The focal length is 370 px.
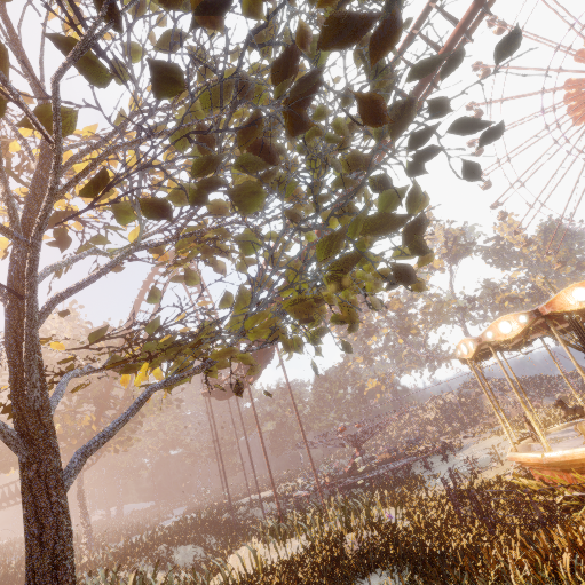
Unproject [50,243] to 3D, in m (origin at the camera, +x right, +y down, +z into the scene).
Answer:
(-2.42, -0.50, 3.59)

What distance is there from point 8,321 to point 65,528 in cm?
106

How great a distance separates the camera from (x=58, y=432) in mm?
27130

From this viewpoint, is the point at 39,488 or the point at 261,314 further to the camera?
the point at 261,314

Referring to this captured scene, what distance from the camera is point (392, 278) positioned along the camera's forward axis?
134 inches

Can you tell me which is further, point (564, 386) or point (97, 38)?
point (564, 386)

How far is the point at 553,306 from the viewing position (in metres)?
10.1

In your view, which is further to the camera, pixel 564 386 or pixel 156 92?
pixel 564 386

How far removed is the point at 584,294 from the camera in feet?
32.0

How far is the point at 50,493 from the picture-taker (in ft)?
5.65

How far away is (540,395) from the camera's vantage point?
165 feet

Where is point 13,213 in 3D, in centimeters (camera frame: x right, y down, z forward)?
(-150, -43, 192)

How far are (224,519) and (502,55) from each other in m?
31.7

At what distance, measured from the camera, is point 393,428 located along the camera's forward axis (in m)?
64.8

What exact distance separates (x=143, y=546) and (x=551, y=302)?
77.7 feet

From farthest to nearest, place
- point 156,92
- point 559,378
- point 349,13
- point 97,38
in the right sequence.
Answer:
1. point 559,378
2. point 349,13
3. point 156,92
4. point 97,38

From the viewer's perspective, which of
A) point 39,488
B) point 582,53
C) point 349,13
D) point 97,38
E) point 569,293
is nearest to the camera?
point 97,38

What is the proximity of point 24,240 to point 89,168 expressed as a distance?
15.0 inches

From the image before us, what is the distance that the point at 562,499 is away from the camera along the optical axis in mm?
10465

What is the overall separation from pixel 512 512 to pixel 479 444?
18118 millimetres

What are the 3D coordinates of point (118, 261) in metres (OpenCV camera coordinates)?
(-1.07, -0.20, 2.22)

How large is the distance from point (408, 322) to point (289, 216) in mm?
64172

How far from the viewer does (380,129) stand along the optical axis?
83.3 inches
